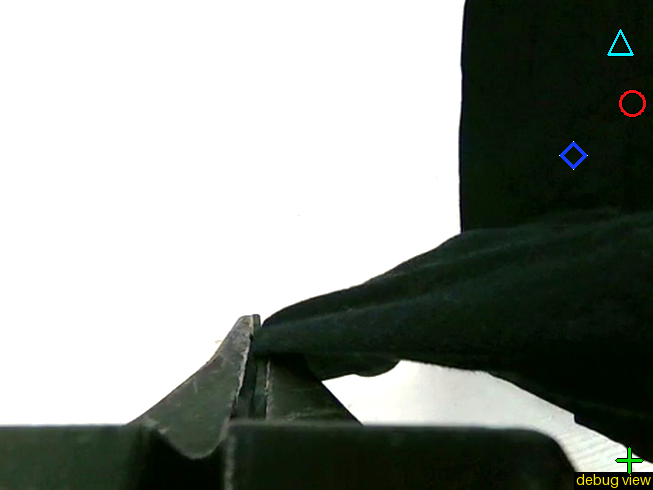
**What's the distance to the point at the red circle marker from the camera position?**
Roughly 33 centimeters

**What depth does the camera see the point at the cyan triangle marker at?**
Roughly 34 centimeters

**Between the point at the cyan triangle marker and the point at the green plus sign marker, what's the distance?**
Roughly 23 centimeters

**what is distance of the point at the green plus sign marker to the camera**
Roughly 31 centimeters

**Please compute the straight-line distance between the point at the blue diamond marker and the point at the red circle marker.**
Roughly 4 centimeters

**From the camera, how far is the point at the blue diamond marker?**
Roughly 34 centimeters

